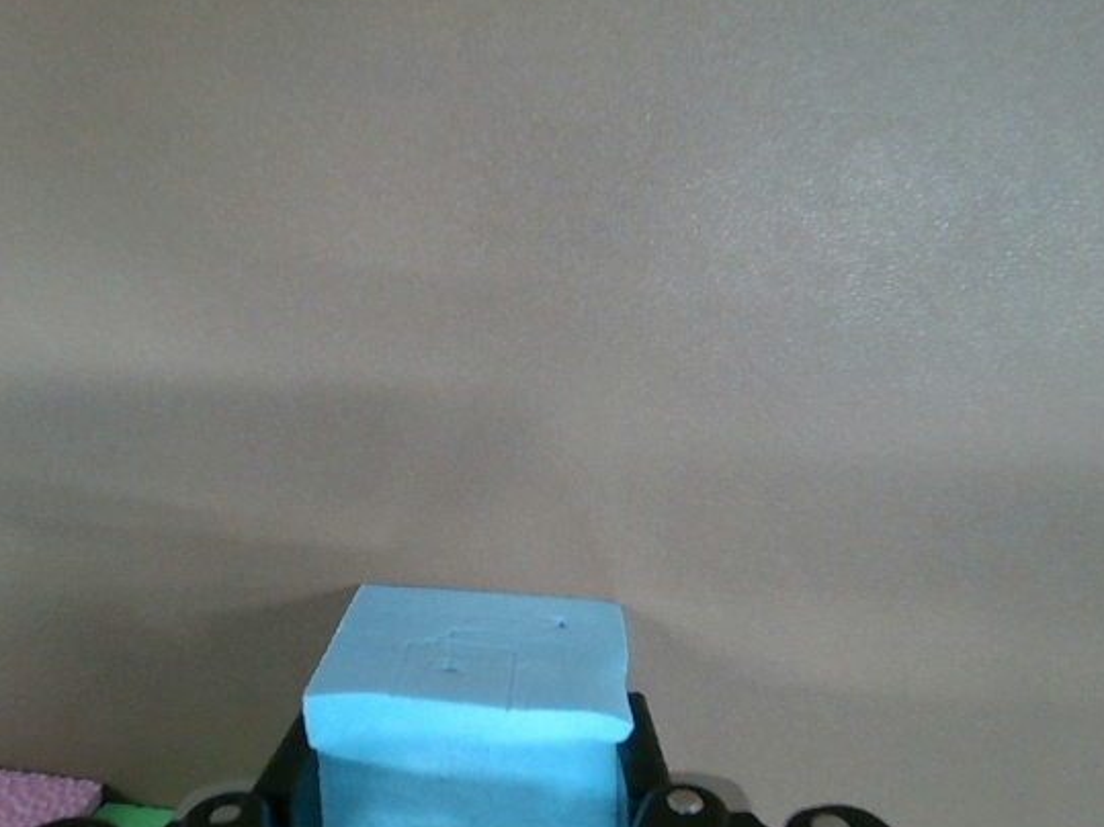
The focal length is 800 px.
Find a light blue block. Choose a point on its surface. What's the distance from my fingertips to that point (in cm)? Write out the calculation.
Where the fingertips would meet: at (474, 731), depth ≈ 16.4 cm
Light blue block: at (470, 717), depth ≈ 12.9 cm
Forward = object depth − fingertip depth = 12.9 − 16.4 = -3.5 cm
Right of the fingertips ≈ 0.2 cm
Down from the fingertips ≈ -1.5 cm
Total distance = √(forward² + right² + down²) = √((-3.5)² + 0.2² + (-1.5)²) = 3.8 cm
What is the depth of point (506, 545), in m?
0.184
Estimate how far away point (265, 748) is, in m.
0.193
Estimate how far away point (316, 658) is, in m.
0.189
